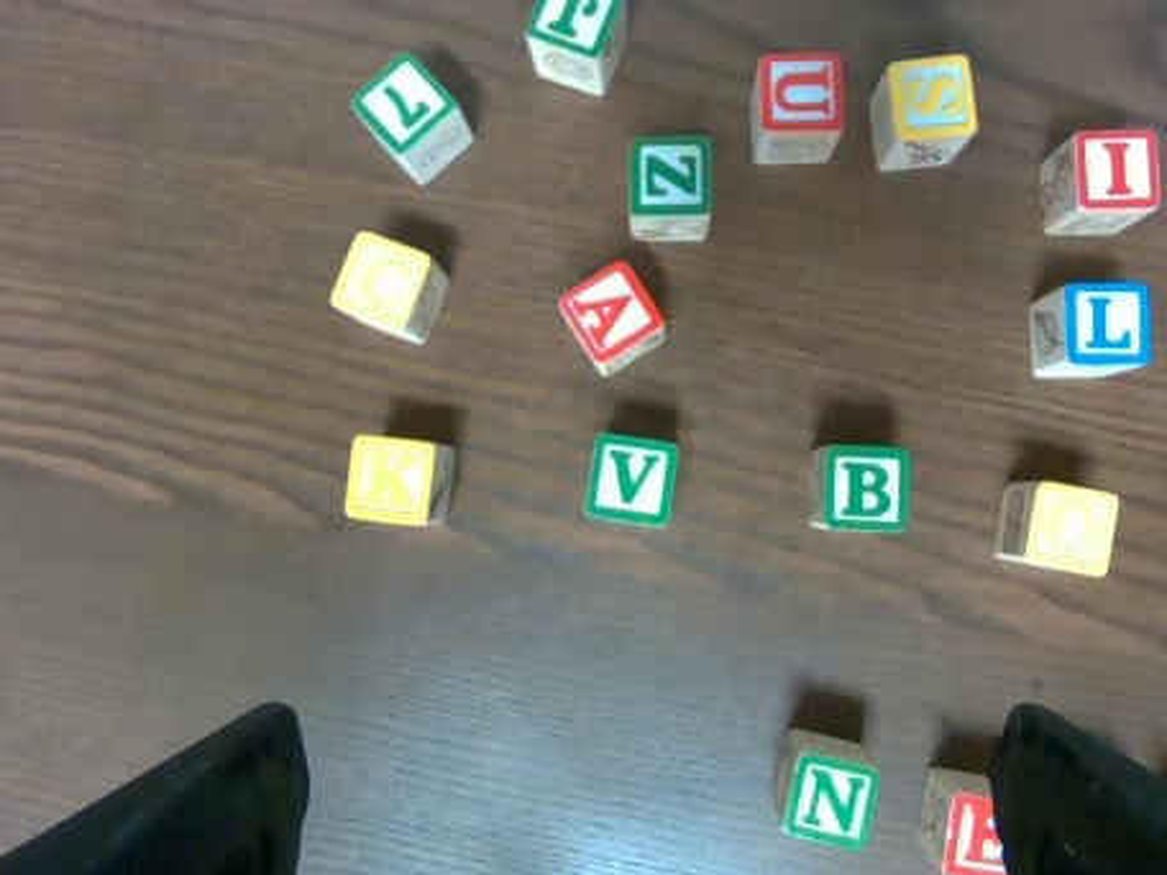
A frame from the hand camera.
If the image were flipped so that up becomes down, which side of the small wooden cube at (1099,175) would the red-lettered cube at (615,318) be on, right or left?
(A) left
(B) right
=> (A) left
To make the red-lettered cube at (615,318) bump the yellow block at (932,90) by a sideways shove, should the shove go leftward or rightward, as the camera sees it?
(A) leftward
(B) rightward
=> (B) rightward
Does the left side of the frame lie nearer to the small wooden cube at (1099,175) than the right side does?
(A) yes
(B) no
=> (B) no
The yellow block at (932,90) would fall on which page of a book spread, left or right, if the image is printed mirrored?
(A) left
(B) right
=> (A) left
